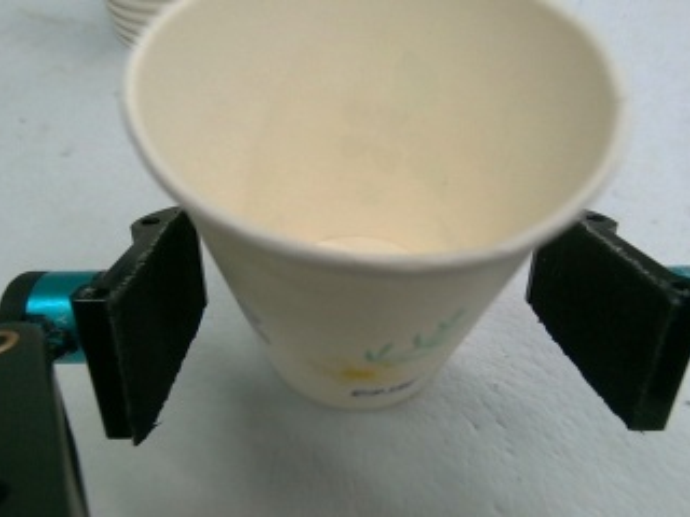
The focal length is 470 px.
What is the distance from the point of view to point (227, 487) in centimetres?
10.9

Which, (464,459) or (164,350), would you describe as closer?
(164,350)

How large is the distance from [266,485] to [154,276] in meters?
0.061

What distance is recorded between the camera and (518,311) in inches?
5.51

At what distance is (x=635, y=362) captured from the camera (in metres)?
0.077

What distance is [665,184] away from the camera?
6.84 inches

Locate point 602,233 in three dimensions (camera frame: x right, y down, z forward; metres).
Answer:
(0.046, -0.004, 0.084)

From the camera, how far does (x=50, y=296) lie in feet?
0.246

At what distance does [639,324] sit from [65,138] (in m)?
0.196

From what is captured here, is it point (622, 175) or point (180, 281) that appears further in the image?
point (622, 175)

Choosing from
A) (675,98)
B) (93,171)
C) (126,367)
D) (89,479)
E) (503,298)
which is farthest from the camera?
(675,98)

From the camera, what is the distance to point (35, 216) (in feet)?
0.510

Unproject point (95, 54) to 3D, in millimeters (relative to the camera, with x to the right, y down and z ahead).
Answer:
(-117, -96, 214)

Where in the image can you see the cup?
(374, 203)

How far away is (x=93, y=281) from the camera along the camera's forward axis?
0.071 metres

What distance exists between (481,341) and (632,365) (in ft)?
0.188

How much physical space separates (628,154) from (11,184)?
0.230 meters

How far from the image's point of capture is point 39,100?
19.4 cm
